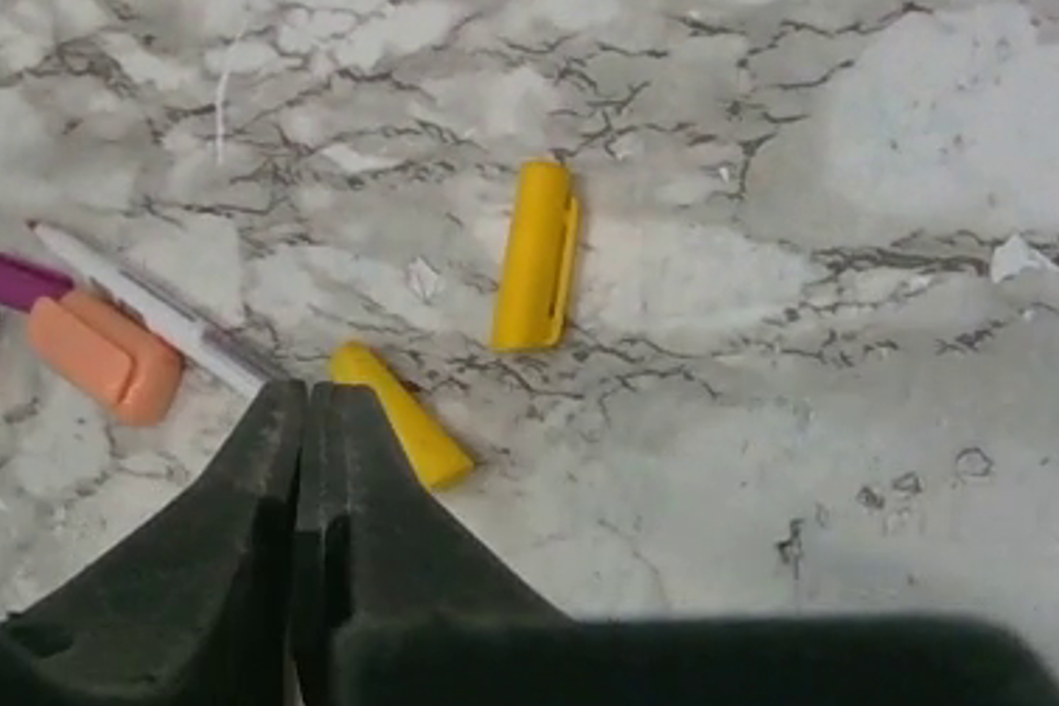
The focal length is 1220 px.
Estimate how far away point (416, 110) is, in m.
0.291
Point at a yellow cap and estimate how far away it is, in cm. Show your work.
Position in the image: (542, 247)
Opposite edges: (524, 347), (556, 162)
Span in the image = sqrt((556 - 524)^2 + (347 - 162)^2) = 188 px
Physical span: about 4.0 cm
Distance = focal length * physical span / span in the image = 1220 * 4.0 / 188 = 26.0 cm
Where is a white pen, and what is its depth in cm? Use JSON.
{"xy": [144, 301], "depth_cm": 31.7}
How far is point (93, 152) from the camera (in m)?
0.349
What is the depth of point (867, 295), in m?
0.230
